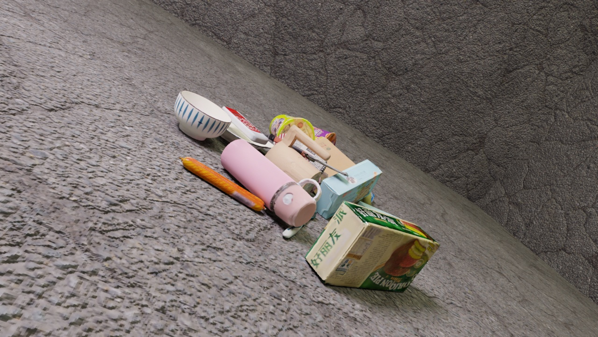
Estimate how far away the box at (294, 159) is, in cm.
103.2
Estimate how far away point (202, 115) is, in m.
0.83
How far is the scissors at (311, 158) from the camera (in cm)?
94.5
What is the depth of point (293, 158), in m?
0.84
